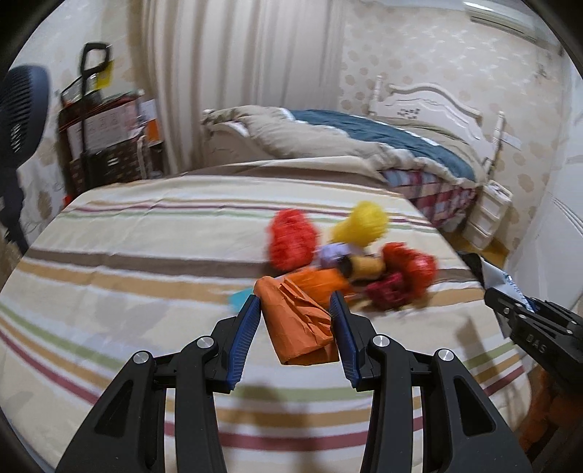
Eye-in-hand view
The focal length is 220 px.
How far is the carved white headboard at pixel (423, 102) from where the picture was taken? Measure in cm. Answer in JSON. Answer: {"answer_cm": 168.3}
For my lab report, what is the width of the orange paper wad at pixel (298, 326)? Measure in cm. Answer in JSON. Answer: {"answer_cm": 3.0}
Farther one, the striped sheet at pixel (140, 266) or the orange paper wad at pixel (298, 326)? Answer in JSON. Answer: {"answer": "striped sheet"}
